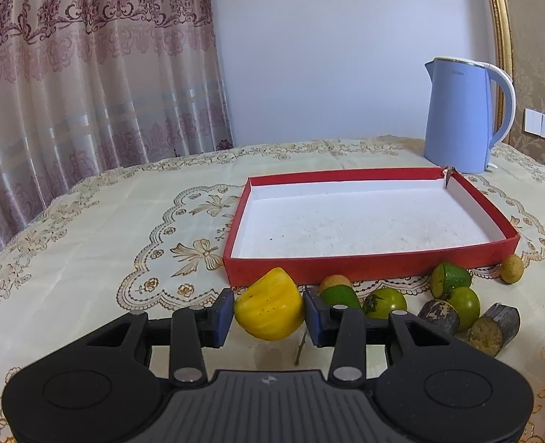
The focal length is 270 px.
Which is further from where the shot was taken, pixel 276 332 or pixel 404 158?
pixel 404 158

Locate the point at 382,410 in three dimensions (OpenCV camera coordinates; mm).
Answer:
(25, 42, 46)

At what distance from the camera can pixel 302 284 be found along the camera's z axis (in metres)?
0.237

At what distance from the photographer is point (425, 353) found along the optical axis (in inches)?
2.50

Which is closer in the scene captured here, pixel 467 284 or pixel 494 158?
pixel 467 284

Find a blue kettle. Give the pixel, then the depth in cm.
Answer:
(463,118), 40.0 cm

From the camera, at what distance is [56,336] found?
188 mm

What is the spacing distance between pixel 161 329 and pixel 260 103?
1284mm

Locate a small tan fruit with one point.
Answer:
(511, 274)

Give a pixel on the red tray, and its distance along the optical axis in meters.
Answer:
[372, 267], 0.220 meters

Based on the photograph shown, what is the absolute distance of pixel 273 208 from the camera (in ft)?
1.190

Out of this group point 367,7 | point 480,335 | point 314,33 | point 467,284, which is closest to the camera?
point 480,335

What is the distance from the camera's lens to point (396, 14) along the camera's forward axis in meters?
0.757

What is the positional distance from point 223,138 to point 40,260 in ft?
3.832

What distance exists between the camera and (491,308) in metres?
0.148

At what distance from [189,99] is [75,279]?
106.8 cm

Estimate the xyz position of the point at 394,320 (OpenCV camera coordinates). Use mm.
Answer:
(44, 35, 87)

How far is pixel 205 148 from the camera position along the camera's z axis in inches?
50.53

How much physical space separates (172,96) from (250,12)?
0.542 metres

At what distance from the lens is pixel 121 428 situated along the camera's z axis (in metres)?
0.037
